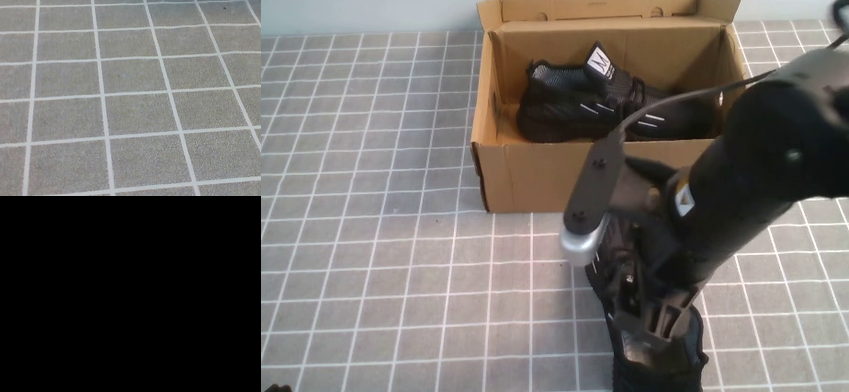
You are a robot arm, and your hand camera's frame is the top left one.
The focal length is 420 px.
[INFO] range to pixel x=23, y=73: 312 mm
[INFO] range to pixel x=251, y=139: 274 mm
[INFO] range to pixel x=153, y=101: 296 mm
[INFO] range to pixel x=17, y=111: 285 mm
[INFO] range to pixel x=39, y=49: 334 mm
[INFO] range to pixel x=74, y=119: 281 mm
